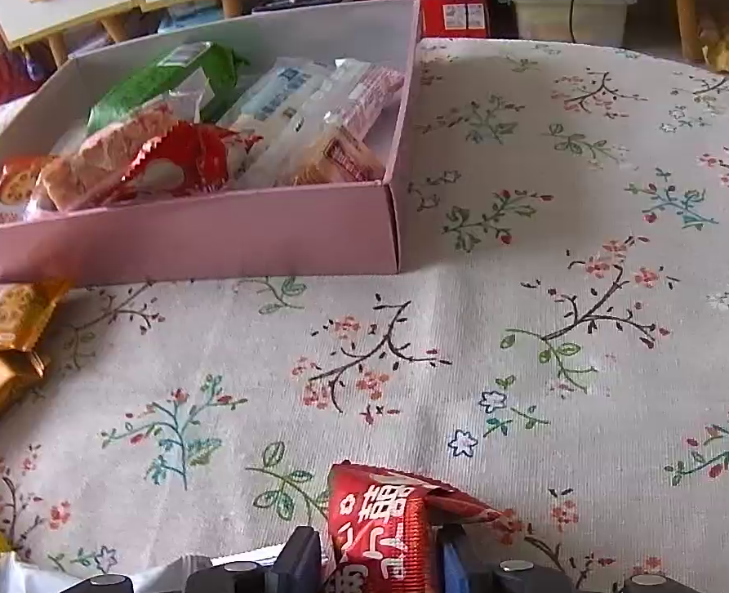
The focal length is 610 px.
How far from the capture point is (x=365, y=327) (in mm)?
231

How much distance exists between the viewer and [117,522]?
0.623 feet

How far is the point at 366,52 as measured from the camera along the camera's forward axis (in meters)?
0.372

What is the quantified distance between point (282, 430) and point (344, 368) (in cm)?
3.2

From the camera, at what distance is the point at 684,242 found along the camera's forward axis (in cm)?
23.5

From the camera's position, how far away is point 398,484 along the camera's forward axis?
12.9 centimetres

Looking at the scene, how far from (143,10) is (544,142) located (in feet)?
3.544

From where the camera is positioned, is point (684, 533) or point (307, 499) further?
point (307, 499)

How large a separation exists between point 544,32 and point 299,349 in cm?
99.1

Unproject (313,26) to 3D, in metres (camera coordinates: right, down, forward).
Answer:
(-0.033, -0.174, 0.364)

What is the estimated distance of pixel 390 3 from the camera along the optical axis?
0.349 meters

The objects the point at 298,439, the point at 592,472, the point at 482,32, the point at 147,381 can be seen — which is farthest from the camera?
the point at 482,32

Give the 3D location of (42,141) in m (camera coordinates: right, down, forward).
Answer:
(-0.215, -0.111, 0.363)

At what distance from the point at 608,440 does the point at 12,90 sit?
5.371 ft

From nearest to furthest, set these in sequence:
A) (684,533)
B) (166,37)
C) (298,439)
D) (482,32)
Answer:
(684,533) → (298,439) → (166,37) → (482,32)

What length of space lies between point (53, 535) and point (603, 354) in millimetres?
211

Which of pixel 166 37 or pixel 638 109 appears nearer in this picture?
pixel 638 109

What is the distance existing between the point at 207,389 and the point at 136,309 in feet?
0.212

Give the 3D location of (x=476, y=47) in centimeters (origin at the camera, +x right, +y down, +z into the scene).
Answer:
(7.2, -16.9, 38.1)

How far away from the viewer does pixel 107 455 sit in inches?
8.28

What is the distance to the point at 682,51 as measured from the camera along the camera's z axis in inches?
38.48

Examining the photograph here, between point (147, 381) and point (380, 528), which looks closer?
point (380, 528)

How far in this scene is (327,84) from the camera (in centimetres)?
30.3
